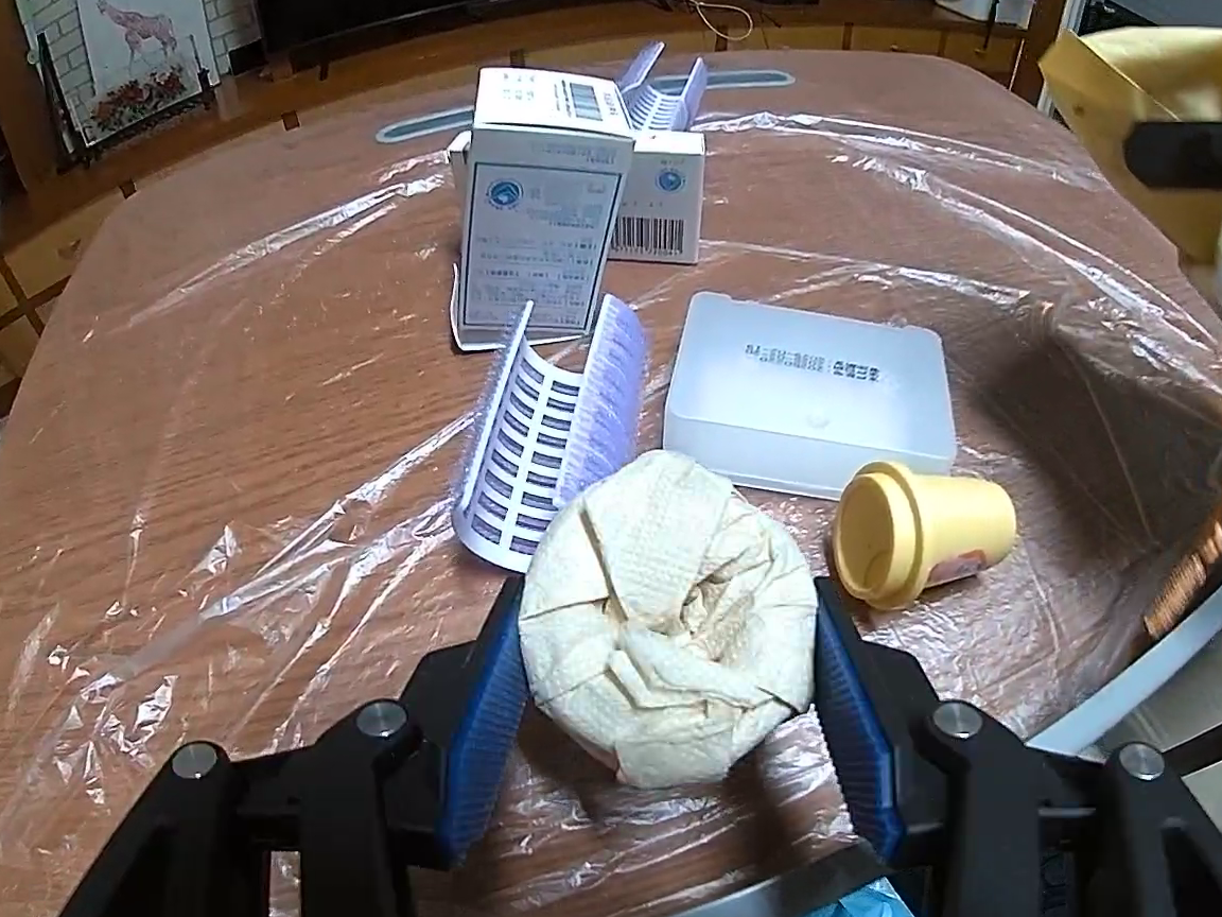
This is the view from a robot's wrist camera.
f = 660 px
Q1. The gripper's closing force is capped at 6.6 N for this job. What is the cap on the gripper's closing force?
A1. The closing force is capped at 6.6 N.

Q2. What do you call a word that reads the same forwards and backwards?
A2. A palindrome

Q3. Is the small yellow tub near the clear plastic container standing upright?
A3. No, it is lying on its side.

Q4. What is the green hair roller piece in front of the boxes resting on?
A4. It's purple, not green; it's on the table.

Q5. The crumpled cream paper towel ball at (666, 612): how wide? Give it in centimetres. Return JSON.
A5. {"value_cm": 5.0}

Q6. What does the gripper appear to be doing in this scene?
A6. It seems to be picking up or moving a round, cream-coloured wrapped item at a table.

Q7. Depth to the white plastic lid at (808, 390), please. Give it in centimetres. Return JSON.
A7. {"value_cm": 16.9}

